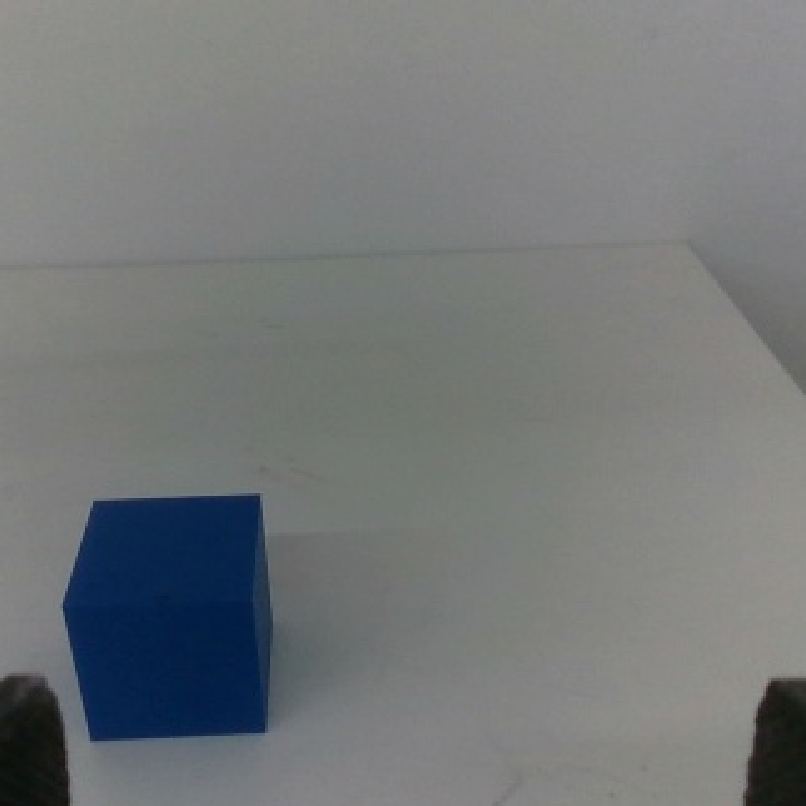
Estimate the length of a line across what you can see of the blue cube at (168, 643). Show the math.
Physical size ≈ 6.8 cm
Edge pixels: (162, 500), (173, 737)
Apparent size = √((173 − 162)² + (737 − 500)²) = 237 px
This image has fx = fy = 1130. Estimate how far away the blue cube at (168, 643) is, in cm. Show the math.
Distance from the camera = focal length × physical size ÷ apparent size = 1130 × 6.8 ÷ 237 = 32.4 cm
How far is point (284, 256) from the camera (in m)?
0.63
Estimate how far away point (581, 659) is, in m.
0.35
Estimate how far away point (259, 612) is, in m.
0.32
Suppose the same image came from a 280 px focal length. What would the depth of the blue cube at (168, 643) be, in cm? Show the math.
Distance from the camera = focal length × physical size ÷ apparent size = 280 × 6.8 ÷ 237 = 8.0 cm
